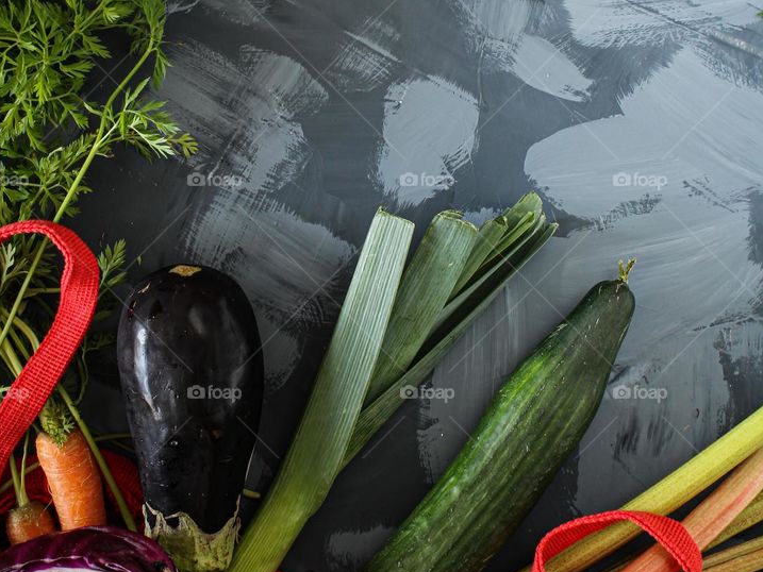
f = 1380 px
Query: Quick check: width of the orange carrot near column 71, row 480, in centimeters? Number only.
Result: 2.5
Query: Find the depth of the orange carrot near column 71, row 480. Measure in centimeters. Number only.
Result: 66.7
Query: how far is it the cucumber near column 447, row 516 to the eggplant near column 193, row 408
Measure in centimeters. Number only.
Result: 14.2
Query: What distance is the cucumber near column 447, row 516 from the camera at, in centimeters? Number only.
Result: 69.2
